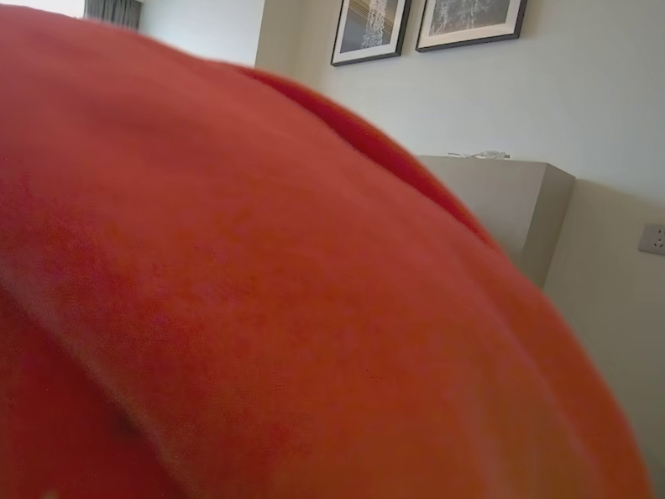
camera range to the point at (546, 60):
1.32 metres
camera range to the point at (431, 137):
1.56 metres
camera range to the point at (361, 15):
1.79 metres
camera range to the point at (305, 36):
2.03 metres
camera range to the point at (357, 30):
1.80 metres
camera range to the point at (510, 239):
1.10 metres
